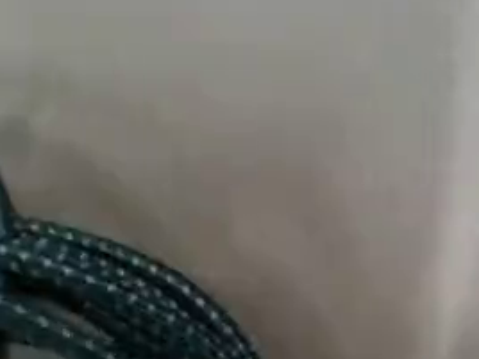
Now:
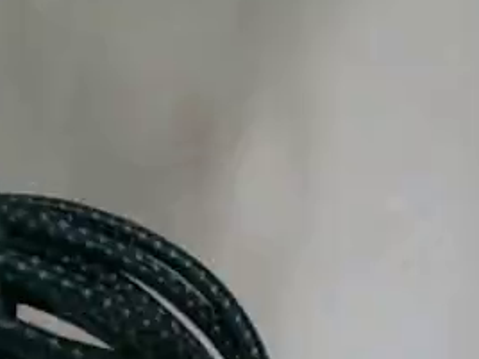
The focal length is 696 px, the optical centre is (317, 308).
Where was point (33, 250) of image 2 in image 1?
moved
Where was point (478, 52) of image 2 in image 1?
out of view
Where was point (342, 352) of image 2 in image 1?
out of view
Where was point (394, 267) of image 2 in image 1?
out of view
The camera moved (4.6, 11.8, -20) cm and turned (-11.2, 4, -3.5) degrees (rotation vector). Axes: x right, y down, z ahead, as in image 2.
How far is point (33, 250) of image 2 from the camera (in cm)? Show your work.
Match in image 1: it moved, so can't triangulate
Estimated depth ≈ 13.0 cm
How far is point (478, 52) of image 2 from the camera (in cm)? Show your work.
Match in image 1: out of view, so can't triangulate
Estimated depth ≈ 34.0 cm
